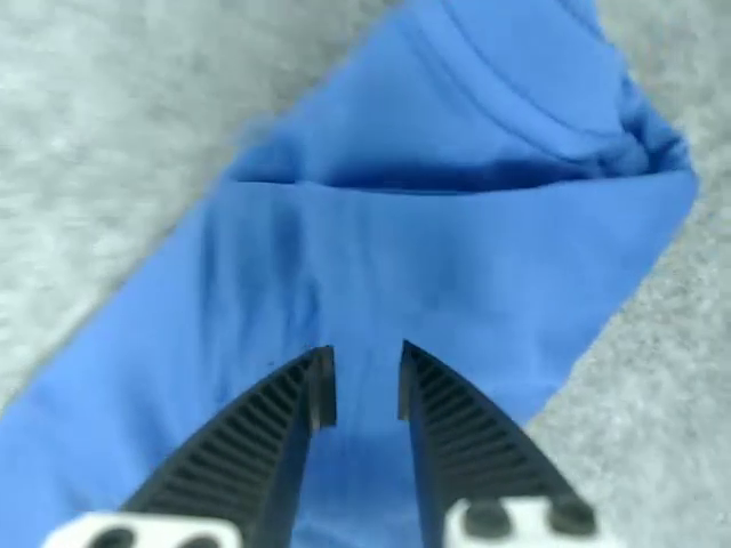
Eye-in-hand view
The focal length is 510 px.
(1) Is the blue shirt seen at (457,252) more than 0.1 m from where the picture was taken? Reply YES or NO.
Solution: YES
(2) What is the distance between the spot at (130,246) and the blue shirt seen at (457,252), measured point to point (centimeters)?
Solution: They're about 10.0 cm apart.
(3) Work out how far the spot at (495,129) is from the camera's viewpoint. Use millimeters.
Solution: The camera is 147 mm from the spot at (495,129).
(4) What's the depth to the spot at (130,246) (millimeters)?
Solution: 161 mm.
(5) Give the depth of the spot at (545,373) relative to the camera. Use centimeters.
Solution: Estimated at 15.4 cm.
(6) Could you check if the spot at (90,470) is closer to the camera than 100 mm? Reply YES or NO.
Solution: NO
